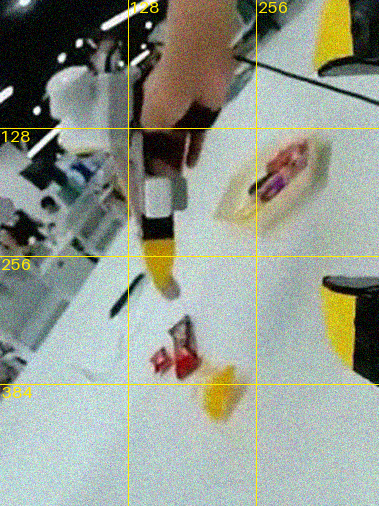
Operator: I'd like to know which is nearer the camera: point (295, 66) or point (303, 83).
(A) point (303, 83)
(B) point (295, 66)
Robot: (A)
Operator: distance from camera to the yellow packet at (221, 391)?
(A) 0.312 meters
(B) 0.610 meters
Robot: (A)
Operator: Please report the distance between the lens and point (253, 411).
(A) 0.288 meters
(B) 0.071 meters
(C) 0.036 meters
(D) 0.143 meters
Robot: (A)
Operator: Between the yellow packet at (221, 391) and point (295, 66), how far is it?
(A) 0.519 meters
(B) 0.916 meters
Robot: (B)
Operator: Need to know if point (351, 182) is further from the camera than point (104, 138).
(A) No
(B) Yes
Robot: (B)
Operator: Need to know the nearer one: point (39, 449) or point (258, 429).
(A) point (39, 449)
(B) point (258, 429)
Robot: (B)
